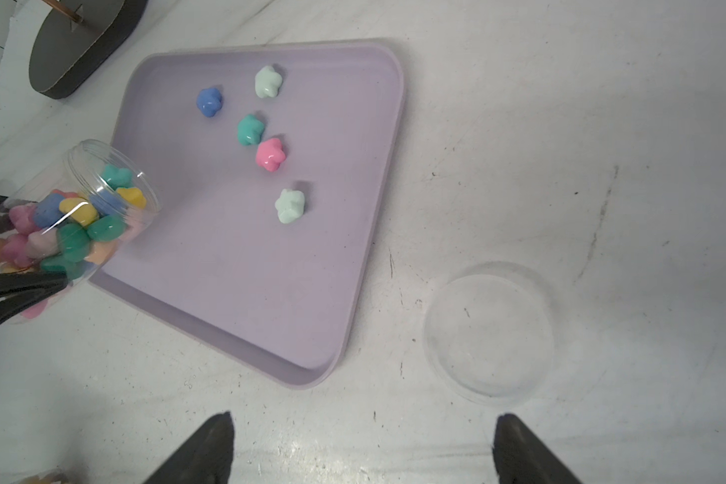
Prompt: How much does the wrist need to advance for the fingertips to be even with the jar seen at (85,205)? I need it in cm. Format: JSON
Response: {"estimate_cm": 14.2}

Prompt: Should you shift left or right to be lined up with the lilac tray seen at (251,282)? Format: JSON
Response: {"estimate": "left"}

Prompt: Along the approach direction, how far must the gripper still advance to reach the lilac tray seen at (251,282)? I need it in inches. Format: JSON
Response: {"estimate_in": 6.0}

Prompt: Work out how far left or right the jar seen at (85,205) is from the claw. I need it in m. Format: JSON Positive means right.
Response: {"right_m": -0.184}

